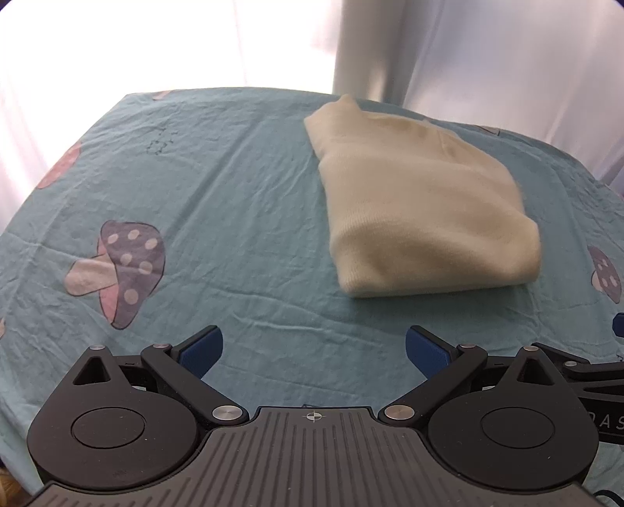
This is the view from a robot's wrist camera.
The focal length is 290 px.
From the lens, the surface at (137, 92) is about 53.2 cm away.
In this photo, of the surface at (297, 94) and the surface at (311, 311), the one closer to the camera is the surface at (311, 311).
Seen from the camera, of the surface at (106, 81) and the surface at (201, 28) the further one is the surface at (106, 81).
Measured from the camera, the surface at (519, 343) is 21.8 cm away.
